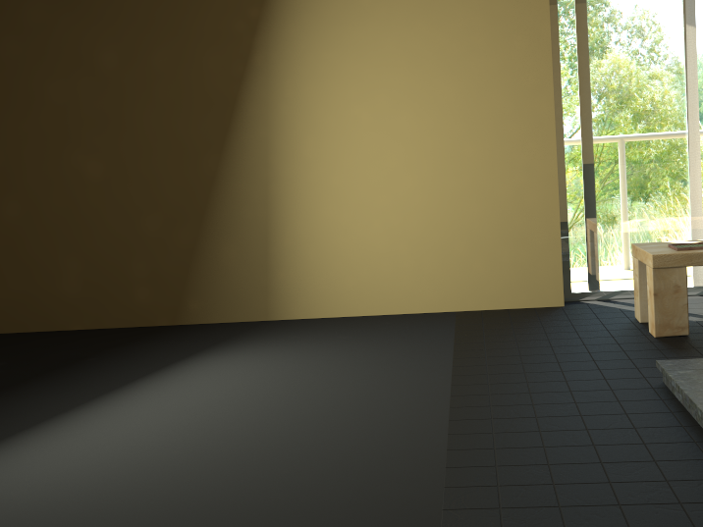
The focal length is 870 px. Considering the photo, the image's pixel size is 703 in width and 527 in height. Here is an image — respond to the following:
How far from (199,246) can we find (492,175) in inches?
71.5

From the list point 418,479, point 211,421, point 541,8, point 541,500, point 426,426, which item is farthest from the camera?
point 541,8

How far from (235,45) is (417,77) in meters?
1.10

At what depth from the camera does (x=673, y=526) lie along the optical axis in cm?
212

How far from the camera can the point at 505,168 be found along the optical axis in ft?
16.5

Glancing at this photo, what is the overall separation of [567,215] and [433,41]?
1.31m

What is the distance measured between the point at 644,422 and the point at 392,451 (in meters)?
0.86

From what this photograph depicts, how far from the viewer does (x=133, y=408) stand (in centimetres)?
358

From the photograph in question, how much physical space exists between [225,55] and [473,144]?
1566 mm

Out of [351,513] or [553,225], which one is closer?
[351,513]

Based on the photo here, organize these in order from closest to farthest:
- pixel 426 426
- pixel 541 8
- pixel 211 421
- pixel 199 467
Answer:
pixel 199 467 → pixel 426 426 → pixel 211 421 → pixel 541 8

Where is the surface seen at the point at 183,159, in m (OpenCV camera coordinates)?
(-1.01, -0.63, 5.28)

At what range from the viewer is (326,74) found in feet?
16.7

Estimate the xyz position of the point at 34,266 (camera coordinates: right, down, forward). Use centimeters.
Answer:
(-196, 2, 549)

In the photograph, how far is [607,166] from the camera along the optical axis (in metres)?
5.12

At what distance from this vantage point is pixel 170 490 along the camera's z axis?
8.67 feet

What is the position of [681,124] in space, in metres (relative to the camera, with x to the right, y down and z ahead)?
(1.95, -0.82, 5.03)

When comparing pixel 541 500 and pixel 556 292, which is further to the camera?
pixel 556 292

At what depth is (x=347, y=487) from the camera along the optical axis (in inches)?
100

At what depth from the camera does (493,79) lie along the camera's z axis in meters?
4.98

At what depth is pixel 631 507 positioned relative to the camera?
224 cm

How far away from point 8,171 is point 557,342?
3.48 meters

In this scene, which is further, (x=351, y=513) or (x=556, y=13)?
(x=556, y=13)
